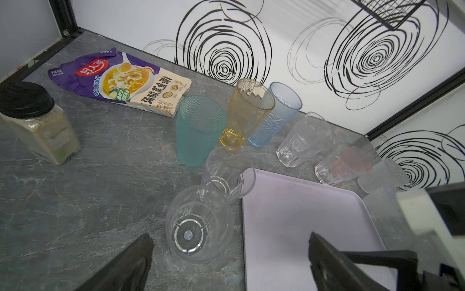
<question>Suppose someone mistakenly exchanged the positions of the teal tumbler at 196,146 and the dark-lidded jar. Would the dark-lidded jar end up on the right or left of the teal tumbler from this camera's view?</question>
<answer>right</answer>
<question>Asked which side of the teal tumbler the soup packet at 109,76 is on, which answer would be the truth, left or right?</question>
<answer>left</answer>
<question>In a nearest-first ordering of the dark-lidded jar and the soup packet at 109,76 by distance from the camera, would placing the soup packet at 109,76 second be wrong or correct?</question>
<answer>correct</answer>
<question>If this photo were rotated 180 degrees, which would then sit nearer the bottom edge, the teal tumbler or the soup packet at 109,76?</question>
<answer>the soup packet</answer>
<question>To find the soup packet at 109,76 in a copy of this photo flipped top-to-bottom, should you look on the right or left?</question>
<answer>left</answer>
